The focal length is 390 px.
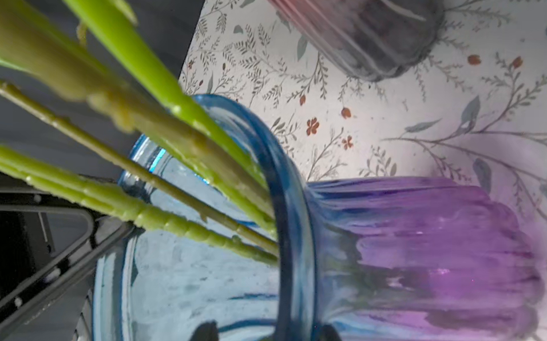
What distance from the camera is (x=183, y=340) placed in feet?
0.49

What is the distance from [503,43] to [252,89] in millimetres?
264

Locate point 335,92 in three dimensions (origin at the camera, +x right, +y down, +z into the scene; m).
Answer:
(0.058, -0.070, 0.362)

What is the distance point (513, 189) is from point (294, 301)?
0.710 ft

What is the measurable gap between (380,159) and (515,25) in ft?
0.43

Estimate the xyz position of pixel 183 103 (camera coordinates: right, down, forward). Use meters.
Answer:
(-0.019, -0.014, 0.081)

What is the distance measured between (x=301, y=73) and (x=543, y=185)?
233 millimetres

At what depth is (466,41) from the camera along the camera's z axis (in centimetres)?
28.1

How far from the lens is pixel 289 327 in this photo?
0.303ft

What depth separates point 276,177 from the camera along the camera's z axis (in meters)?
0.10

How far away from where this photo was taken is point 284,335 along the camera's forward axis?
0.09 meters

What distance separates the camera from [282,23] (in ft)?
1.41

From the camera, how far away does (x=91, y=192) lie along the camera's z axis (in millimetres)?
120

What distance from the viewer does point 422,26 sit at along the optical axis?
27.0 cm

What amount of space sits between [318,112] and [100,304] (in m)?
0.27

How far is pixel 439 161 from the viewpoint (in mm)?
285

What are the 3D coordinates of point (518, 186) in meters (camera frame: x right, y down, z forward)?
(0.154, 0.008, 0.248)
